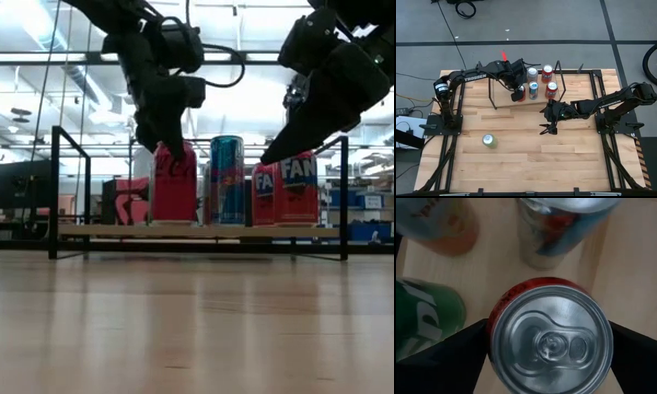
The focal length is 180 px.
Prompt: Would the gripper have to move left or right to meet the green can located at (404, 323)? Tell me briefly.
Response: The green can located at (404, 323)? left.

Prompt: camera to the green can located at (404, 323) distance pls
Tell me briefly.
Response: 3.6 inches from the camera.

Prompt: on the wrist cam picture how far up or down is the green can located at (404, 323) from where the fingers aim
Tell me briefly.
Response: Looks like 0.5 inches up.

